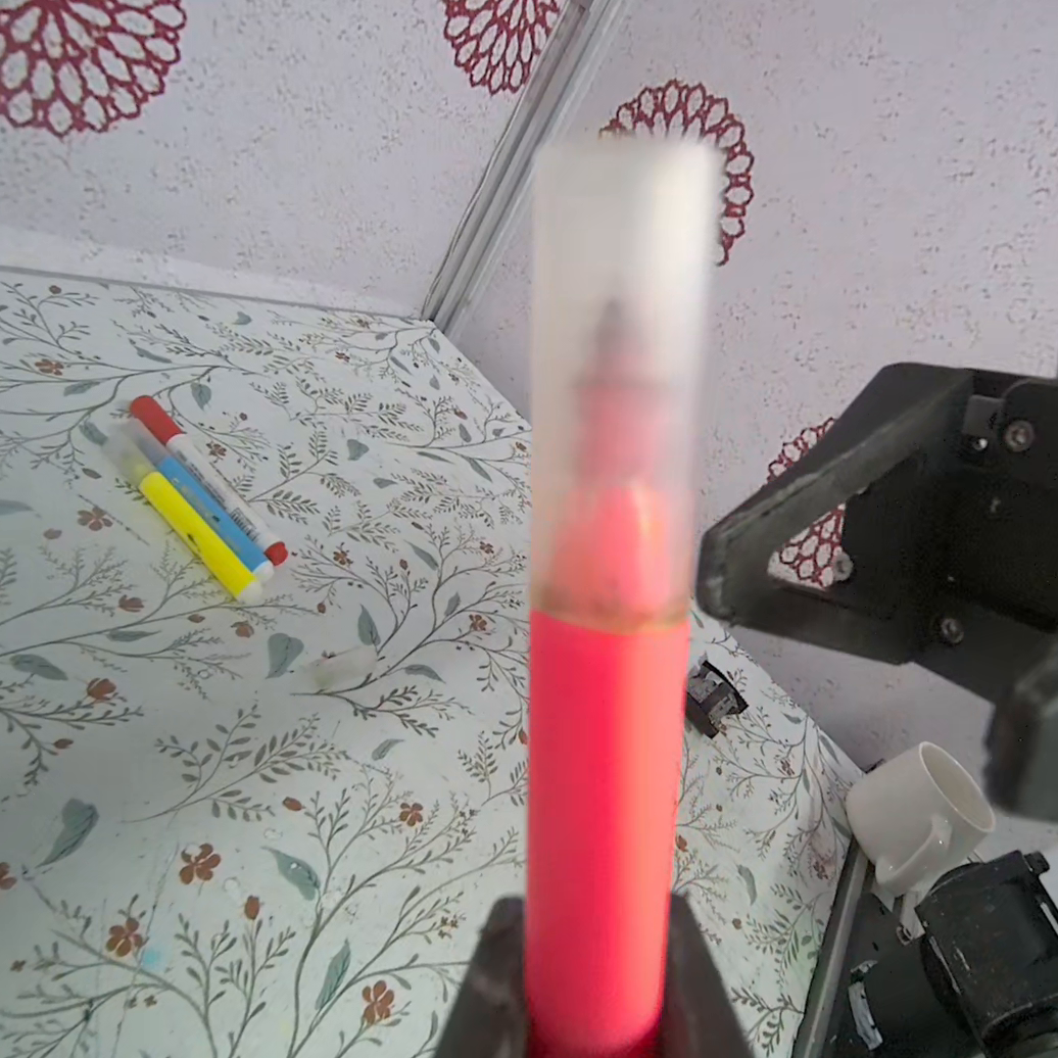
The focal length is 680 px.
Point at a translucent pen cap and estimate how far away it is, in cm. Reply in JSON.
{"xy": [623, 204], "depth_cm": 5.3}
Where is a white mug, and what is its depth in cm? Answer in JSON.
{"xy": [915, 809], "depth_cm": 55.8}
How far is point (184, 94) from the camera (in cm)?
54.3
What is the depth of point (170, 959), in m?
0.271
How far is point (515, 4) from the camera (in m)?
0.697
